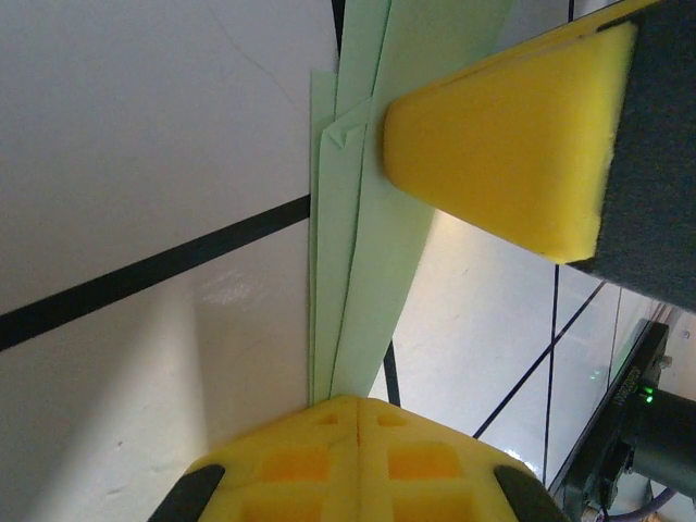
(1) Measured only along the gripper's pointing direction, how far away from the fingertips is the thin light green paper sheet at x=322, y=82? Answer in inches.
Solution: 0.4 in
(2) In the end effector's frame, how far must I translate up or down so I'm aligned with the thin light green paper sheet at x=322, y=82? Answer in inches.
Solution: up 2.7 in
